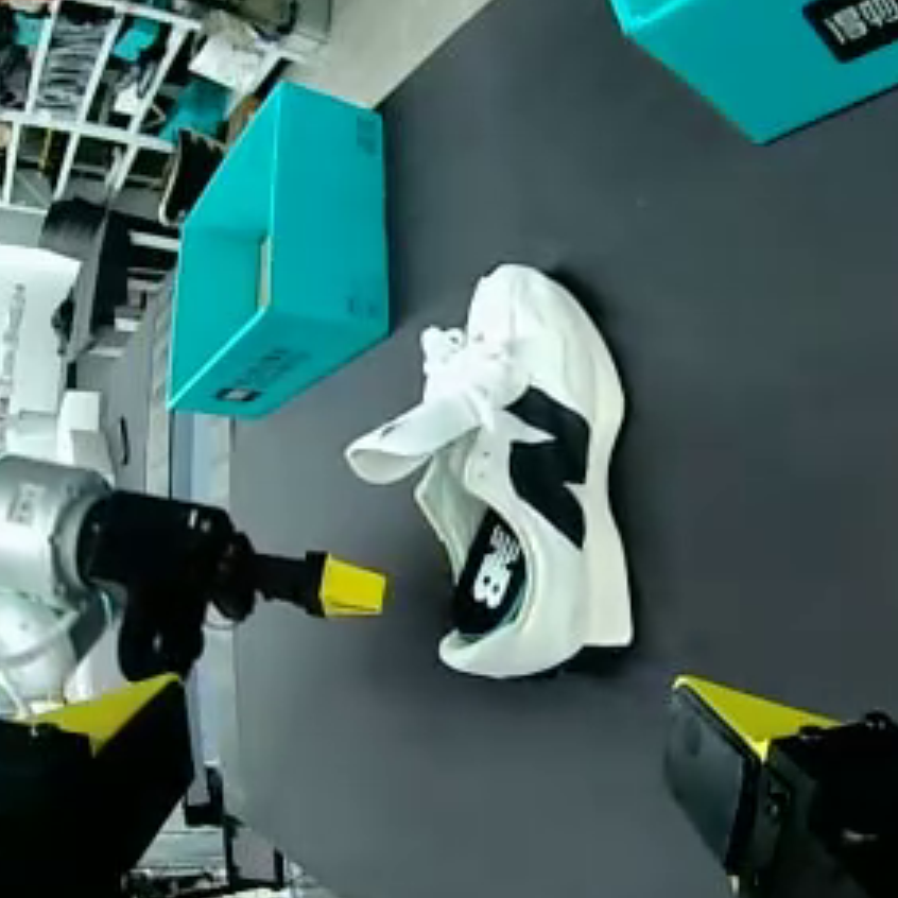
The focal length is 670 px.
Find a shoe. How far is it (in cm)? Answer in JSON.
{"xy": [533, 476], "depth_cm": 40.6}
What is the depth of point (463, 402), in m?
0.418
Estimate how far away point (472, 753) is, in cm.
52.9
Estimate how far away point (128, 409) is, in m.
1.853
